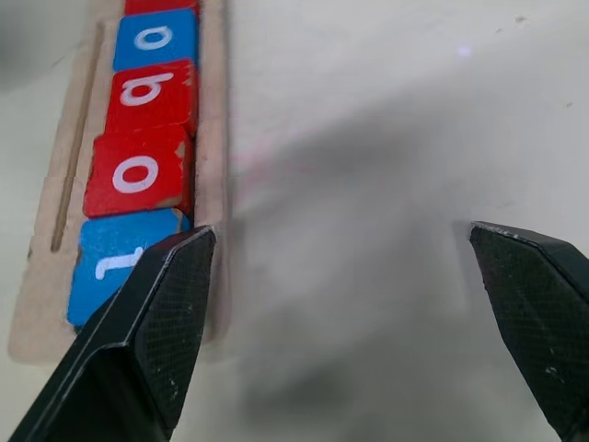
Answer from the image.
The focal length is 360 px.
> What is the depth value of point (544, 303) in millimetres? Format: JSON
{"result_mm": 71}
> Judging by depth only, is point (438, 405) nearer to the viewer than point (179, 124)? Format: JSON
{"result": true}
> How far is point (312, 243) from me, looking through this camera in millimetres? Format: JSON
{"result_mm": 114}
> distance camera point (207, 213)
[millimetres] Format: JSON
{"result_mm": 114}
> How far are point (207, 213) and point (179, 124) from each other in millimetres? Format: JSON
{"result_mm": 32}
> Point (38, 278) is how far from the camera in millimetres? Format: JSON
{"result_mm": 106}
> From where this photo was taken, how far away is point (261, 356) in millimetres? Format: JSON
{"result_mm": 100}
> Checking: how far is point (544, 303) from point (438, 405) in millimetres? Format: JSON
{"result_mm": 38}
